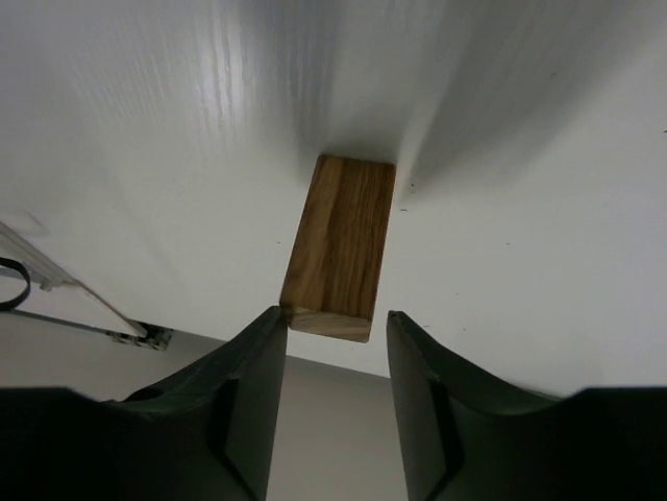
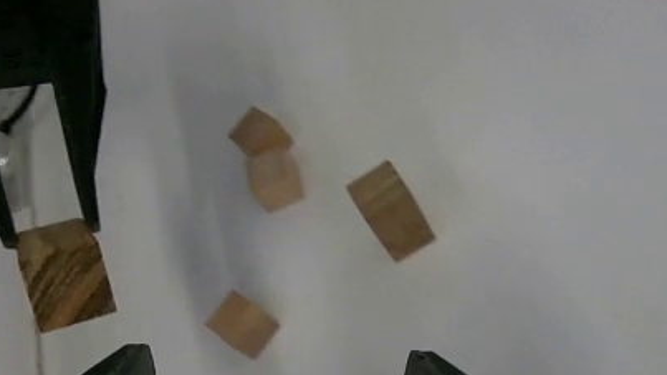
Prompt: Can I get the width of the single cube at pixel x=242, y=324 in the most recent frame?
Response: 1.5 inches

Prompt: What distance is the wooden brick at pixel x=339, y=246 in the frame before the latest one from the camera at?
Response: 5.3 inches

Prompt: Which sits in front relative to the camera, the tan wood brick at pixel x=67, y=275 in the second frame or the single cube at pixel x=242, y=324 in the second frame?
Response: the tan wood brick

